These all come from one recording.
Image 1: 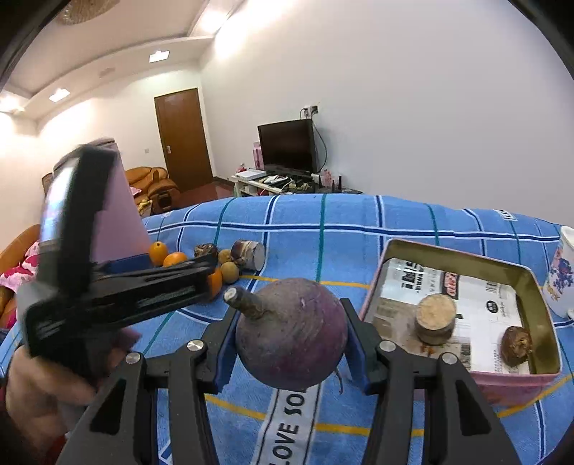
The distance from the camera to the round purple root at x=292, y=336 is 0.077 m.
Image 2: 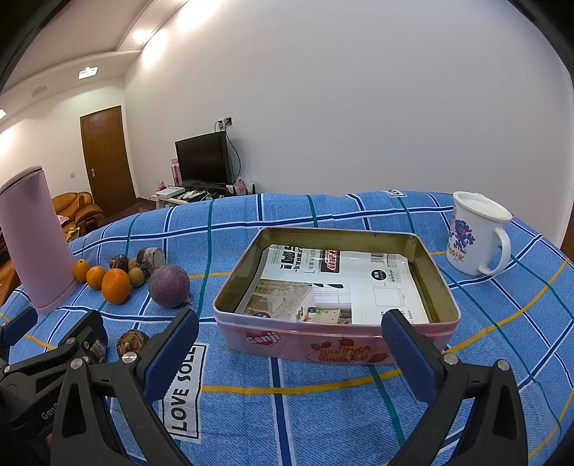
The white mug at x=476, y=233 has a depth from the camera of 0.207 m.
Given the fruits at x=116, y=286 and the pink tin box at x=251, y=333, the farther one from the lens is the fruits.
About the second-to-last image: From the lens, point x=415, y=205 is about 0.271 m away.
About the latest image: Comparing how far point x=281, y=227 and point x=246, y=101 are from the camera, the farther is point x=246, y=101.
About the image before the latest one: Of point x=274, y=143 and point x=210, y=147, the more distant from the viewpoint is point x=210, y=147.
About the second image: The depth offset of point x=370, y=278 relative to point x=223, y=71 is -1.094 m.
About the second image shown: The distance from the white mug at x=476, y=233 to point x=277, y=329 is 0.266 m.
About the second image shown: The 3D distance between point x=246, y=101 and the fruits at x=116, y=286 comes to 1.645 m.
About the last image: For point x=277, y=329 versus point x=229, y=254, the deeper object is point x=229, y=254.
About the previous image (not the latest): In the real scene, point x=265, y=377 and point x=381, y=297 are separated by 0.174 m, point to point.
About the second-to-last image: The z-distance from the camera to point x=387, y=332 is 0.178 m.
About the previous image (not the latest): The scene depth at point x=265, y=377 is 0.079 m.
